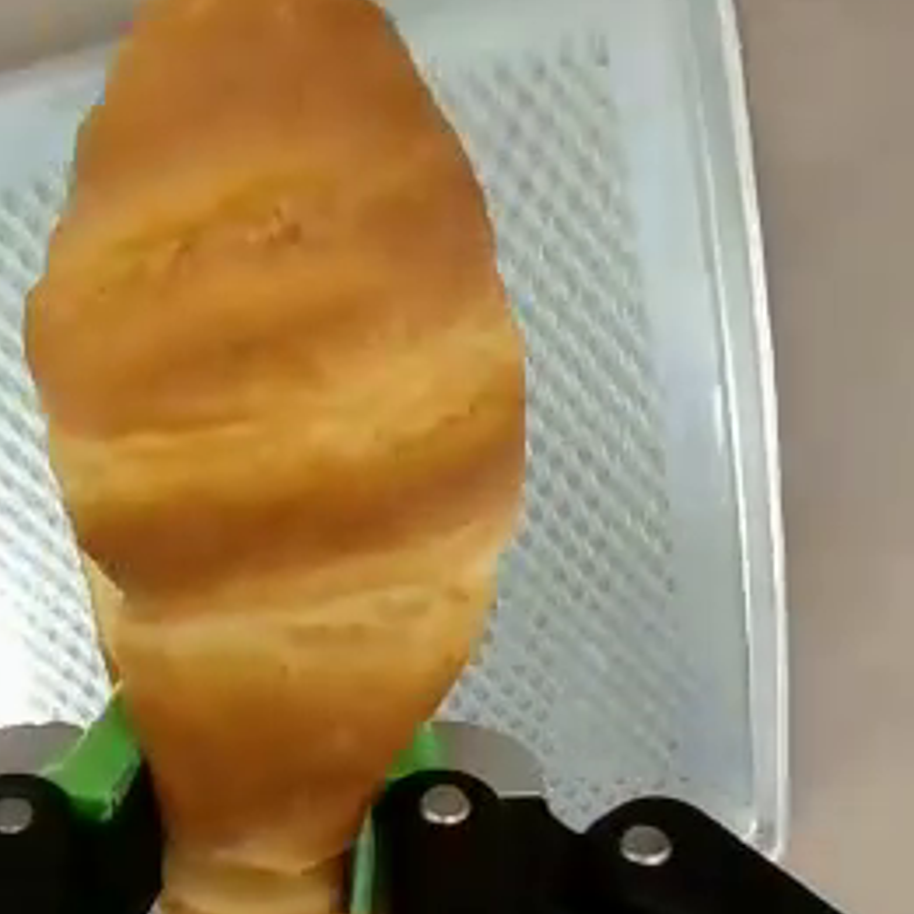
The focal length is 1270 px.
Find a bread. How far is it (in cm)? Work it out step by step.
Position in the image: (274, 446)
Edges: (74, 536), (523, 427)
Size in the image = √((523 − 74)² + (536 − 427)²) = 462 px
Actual size ≈ 4.2 cm
Distance from the camera = focal length × actual size / size in the image = 1270 × 4.2 / 462 = 11.5 cm
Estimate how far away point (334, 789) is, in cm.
10.9
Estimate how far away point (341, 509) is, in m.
0.105
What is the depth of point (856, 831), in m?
0.399
